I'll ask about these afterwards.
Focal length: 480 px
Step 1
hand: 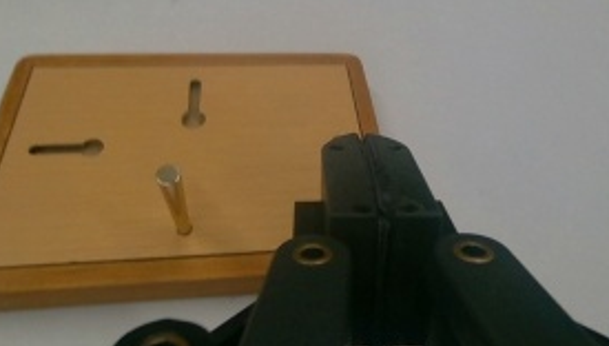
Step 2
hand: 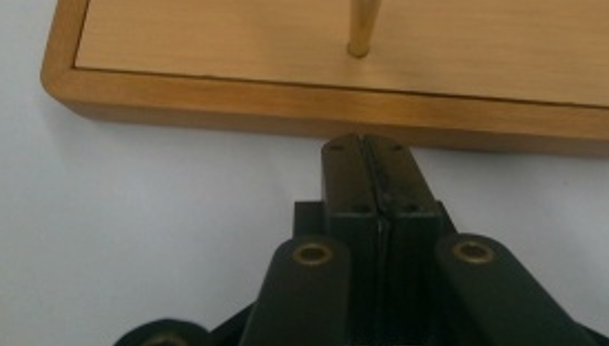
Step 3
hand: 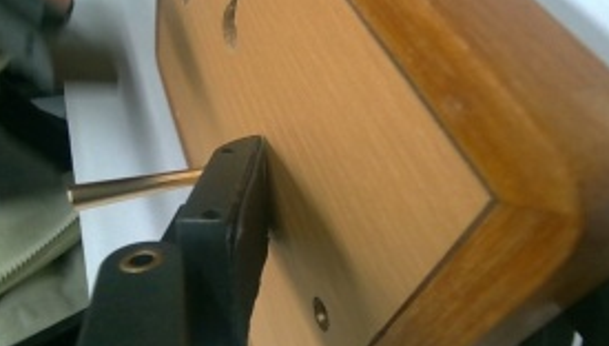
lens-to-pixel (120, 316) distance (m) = 0.06
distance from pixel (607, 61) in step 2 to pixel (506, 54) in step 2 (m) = 0.03
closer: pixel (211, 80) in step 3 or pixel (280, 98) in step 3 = pixel (280, 98) in step 3
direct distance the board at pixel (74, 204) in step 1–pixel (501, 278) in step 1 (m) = 0.17
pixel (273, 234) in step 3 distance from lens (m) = 0.11
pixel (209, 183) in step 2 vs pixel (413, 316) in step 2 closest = pixel (413, 316) in step 2
